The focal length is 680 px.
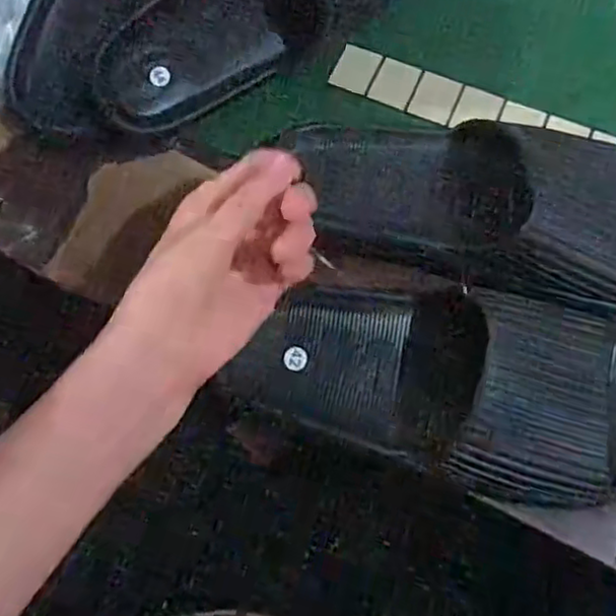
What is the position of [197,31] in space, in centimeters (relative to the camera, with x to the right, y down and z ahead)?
(-7.7, -19.2, 44.4)

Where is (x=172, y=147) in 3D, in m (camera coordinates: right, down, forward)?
(-0.097, -0.116, 0.470)

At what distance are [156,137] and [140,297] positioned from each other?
0.574ft

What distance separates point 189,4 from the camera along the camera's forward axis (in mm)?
436

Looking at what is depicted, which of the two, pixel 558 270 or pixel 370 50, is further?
pixel 370 50

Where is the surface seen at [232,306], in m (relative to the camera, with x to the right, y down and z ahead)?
(-0.038, -0.003, 0.349)

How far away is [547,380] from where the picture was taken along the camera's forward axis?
1.375 ft

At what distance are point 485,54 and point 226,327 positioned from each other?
0.309 meters

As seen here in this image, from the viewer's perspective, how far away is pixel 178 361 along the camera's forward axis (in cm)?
34.2

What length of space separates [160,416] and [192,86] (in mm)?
233

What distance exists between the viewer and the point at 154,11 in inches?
16.94

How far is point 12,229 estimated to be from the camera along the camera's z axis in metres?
0.463

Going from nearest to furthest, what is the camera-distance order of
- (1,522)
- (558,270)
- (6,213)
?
1. (1,522)
2. (558,270)
3. (6,213)

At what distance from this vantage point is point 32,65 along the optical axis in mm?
446

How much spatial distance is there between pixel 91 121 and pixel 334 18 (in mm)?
189

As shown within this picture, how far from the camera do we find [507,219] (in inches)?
16.90

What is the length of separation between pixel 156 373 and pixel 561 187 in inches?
10.62

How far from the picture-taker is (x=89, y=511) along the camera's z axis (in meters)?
0.355

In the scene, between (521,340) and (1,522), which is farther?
(521,340)

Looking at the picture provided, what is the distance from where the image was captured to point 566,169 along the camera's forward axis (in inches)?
16.68

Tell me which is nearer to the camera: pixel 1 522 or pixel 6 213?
pixel 1 522

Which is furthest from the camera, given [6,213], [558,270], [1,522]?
[6,213]

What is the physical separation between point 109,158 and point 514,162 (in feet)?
0.900
